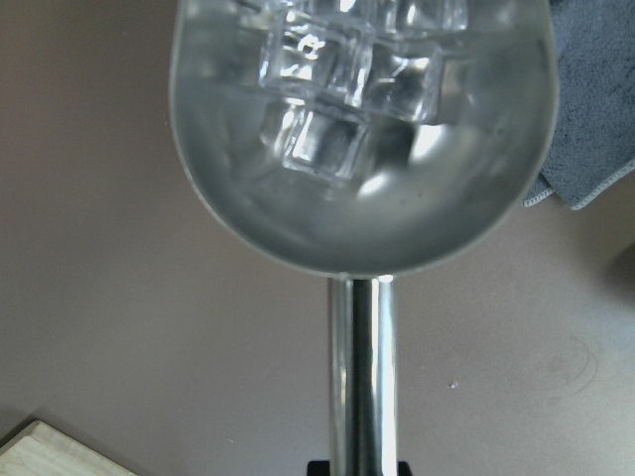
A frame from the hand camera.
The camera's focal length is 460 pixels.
- whats closer to the camera the surface at <6, 291> or the surface at <562, 44>
Answer in a sentence.
- The surface at <562, 44> is nearer the lens.
- How far into the scene is the surface at <207, 132>, counting from the camera? Tell me briefly.
- Around 13.6 centimetres.
- distance from camera to the surface at <416, 135>? Tell me briefly.
- Around 13.7 centimetres.
- For the surface at <126, 405> and the surface at <336, 350>, how much farther from the camera is the first? Tell me briefly.
- 26.3 centimetres behind.
